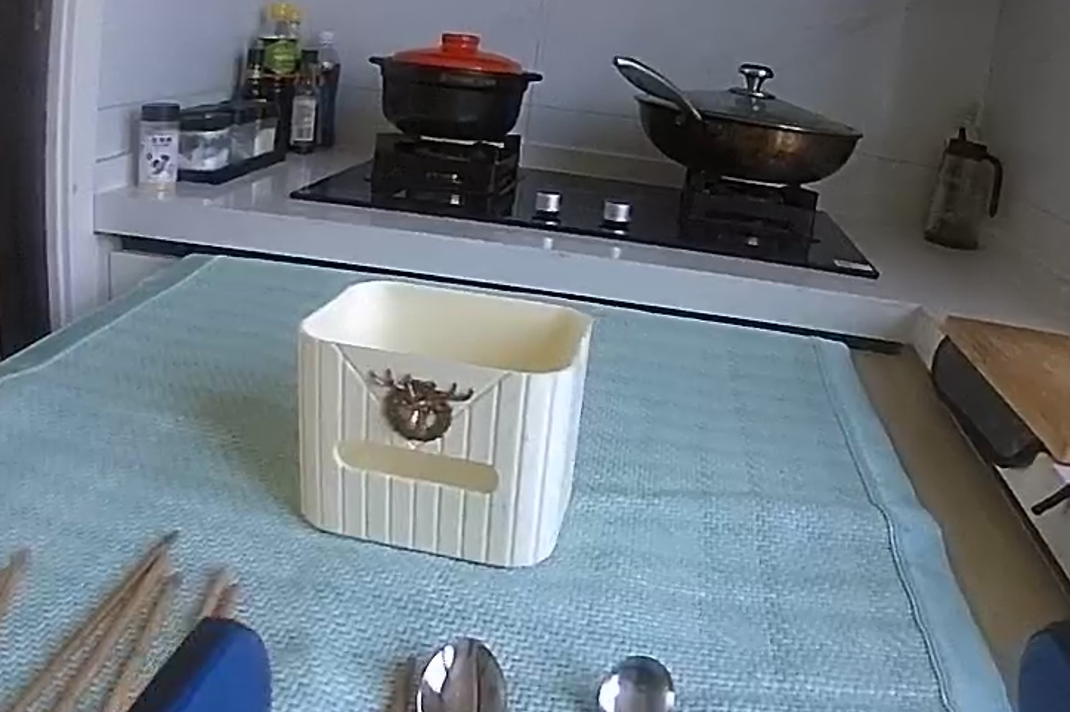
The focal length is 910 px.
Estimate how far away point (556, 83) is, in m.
1.516
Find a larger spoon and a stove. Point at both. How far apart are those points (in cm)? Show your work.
Larger spoon: pixel (461, 687), depth ≈ 39.2 cm
Stove: pixel (420, 175), depth ≈ 123.0 cm
Difference in the image plane ≈ 46.1 cm
Depth difference = 123.0 - 39.2 = 83.8 cm
Total distance = sqrt(difference in the image plane^2 + depth difference^2) = sqrt(46.1^2 + 83.8^2) = 95.6 cm
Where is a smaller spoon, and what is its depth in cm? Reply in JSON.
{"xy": [634, 695], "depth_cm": 40.6}
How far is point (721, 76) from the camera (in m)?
1.502
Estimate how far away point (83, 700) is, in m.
0.347
